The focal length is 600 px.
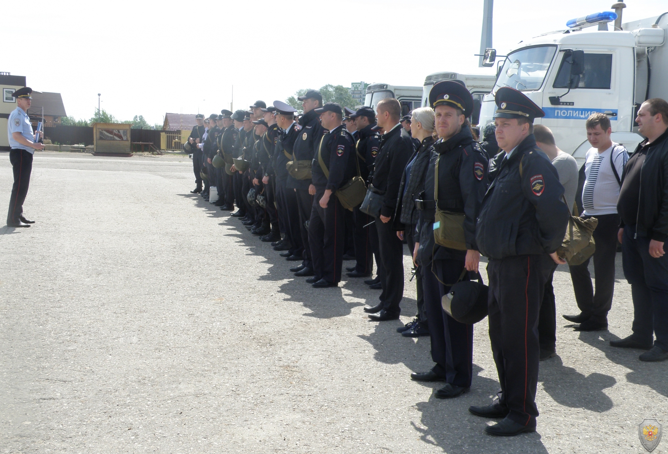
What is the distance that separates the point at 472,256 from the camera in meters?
3.76

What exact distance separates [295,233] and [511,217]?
571 centimetres

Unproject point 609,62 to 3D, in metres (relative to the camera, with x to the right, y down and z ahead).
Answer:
(4.31, -2.58, 9.48)

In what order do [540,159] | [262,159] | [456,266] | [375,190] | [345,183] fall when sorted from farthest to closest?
[262,159]
[345,183]
[375,190]
[456,266]
[540,159]

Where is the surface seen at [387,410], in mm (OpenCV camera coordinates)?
(336, 1149, 3787)

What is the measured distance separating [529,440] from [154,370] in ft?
8.40

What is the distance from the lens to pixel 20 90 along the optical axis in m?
9.98

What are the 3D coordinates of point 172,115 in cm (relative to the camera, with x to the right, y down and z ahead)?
(-1924, -1337, 7212)

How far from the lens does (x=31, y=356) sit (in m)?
4.50

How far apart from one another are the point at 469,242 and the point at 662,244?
196cm

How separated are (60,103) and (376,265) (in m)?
81.9

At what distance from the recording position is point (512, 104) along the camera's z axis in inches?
135

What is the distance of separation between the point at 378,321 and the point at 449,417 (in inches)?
83.0

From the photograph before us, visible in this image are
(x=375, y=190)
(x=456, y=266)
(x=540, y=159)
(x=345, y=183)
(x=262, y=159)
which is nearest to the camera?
(x=540, y=159)

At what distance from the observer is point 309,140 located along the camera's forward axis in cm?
790

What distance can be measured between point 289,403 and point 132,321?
223 cm

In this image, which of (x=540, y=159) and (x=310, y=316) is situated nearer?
(x=540, y=159)

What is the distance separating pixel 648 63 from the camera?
978 centimetres

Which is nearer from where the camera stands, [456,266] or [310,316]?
[456,266]

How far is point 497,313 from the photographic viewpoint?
359cm

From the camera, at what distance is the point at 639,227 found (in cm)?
484

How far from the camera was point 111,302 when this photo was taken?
19.7 feet

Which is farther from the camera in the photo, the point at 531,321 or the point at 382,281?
the point at 382,281
